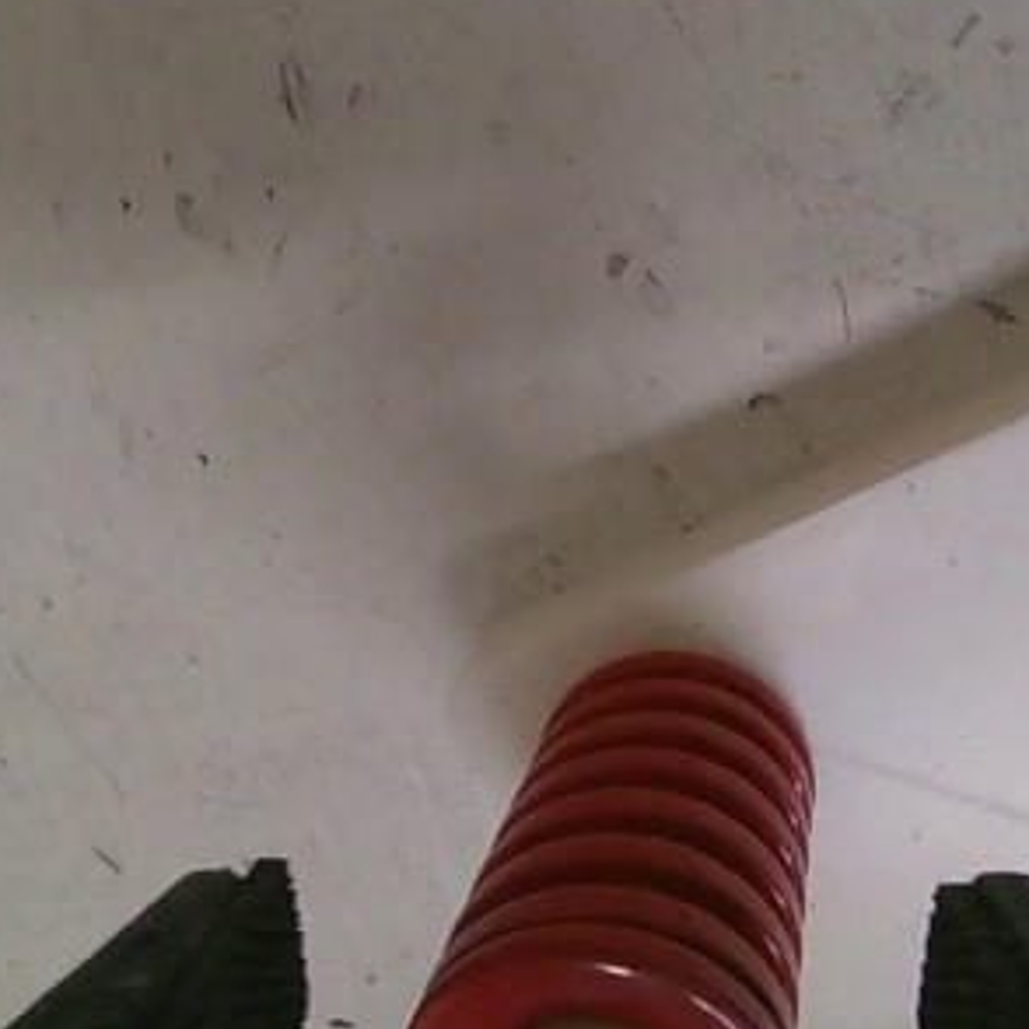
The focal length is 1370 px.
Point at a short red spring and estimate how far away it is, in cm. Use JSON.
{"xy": [638, 894], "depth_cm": 10.3}
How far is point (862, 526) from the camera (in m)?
0.140
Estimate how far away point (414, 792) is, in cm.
16.9
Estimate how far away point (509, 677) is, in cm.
16.0
